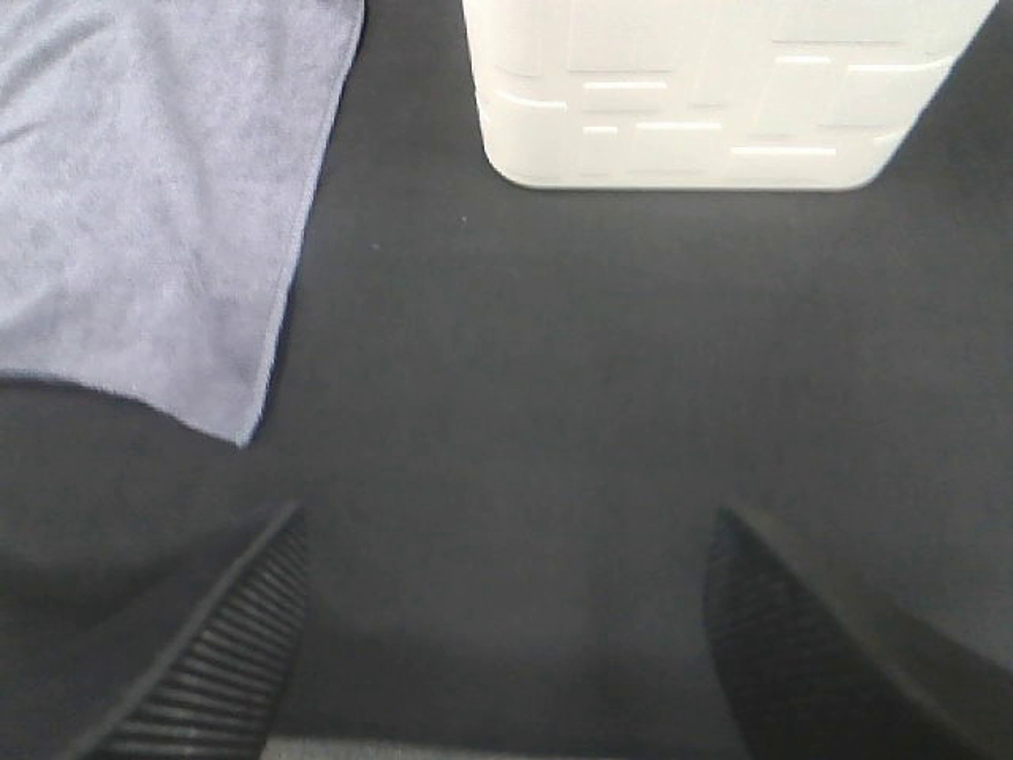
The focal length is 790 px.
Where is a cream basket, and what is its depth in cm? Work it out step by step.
Pixel: (713, 94)
Edges: (475, 95), (934, 95)
Apparent size = 934 - 475 = 459 px
Physical size ≈ 21.1 cm
Depth = focal length * physical size / apparent size = 790 * 21.1 / 459 = 36.3 cm
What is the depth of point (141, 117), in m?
0.454
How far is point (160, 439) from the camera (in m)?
0.355
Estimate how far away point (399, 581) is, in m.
0.323
